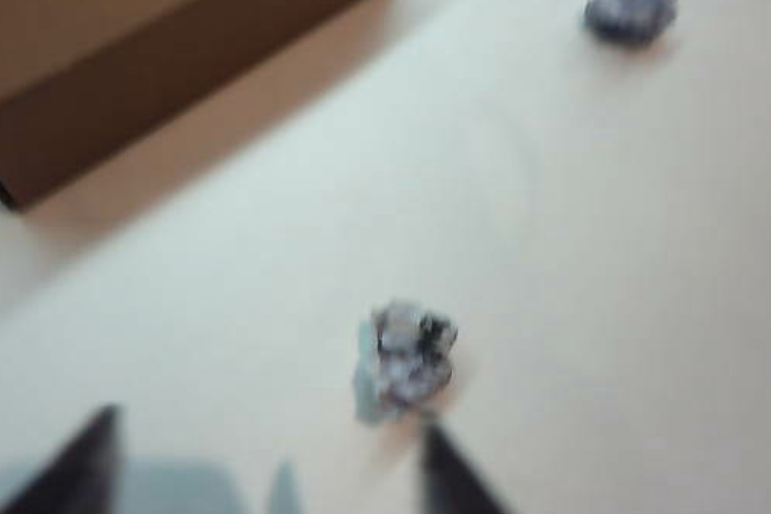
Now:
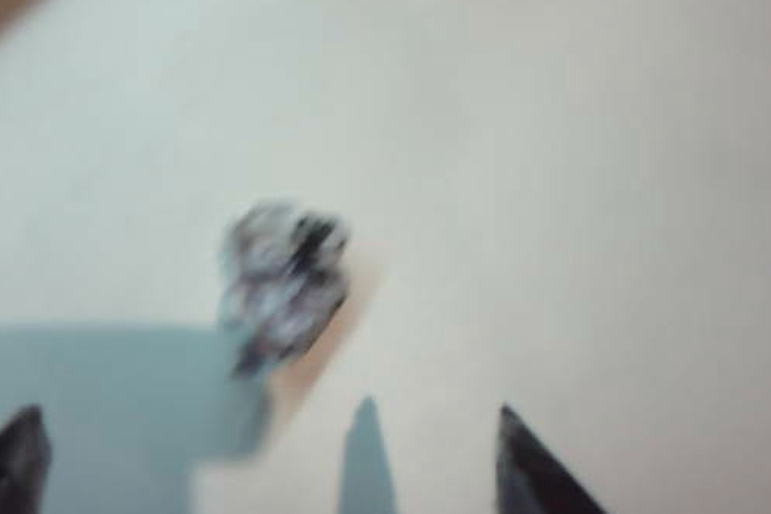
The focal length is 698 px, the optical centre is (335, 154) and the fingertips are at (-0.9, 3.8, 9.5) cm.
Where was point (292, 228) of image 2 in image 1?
[418, 320]
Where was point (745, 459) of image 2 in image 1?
out of view
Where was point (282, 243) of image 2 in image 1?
[410, 330]
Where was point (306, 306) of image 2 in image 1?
[422, 377]
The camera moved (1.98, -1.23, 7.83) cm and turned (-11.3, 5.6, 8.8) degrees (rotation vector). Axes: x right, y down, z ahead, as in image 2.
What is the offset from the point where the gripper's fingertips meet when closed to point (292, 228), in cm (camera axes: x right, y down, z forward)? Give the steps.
Same point in image 1: (418, 320)
Lens distortion: small
With the camera's turn undone = (418, 320) rotated by (11.3, -5.6, -8.8) degrees = (361, 170)
Disparity in x = 361 - 292 = 69 px
Pixels from centre = 361 - 335 = 26 px
Depth = (focal length × move right - pixels from centre × move ahead) / disparity = (698 × 1.98 - 26 × 7.83) / 69 = (1382.04 - 203.58) / 69 = 1178.46 / 69 = 17.1 cm
Right of the camera = (x - centre x) × depth / focal length = (292 - 335) × 17.1 / 698 = -1.1 cm
Down from the camera = (y - centre y) × depth / focal length = (228 - 154) × 17.1 / 698 = 1.8 cm
From the fingertips = (right, down, depth) - fingertips = (-1.1, 1.8, 17.1) - (-0.9, 3.8, 9.5) = (-0.2, -2.0, 7.6) cm
If I closed now, would that point be between the fingertips? no
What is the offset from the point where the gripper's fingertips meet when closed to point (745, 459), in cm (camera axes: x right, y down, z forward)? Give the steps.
Same point in image 1: out of view, so can't triangulate
Depth ≈ 17.6 cm
Right of the camera = (x - centre x) × depth / focal length = (745 - 335) × 17.6 / 698 = 10.3 cm
Down from the camera = (y - centre y) × depth / focal length = (459 - 154) × 17.6 / 698 = 7.7 cm
From the fingertips = (right, down, depth) - fingertips = (10.3, 7.7, 17.6) - (-0.9, 3.8, 9.5) = (11.2, 3.9, 8.1) cm
If I closed now, would that point be between the fingertips? no
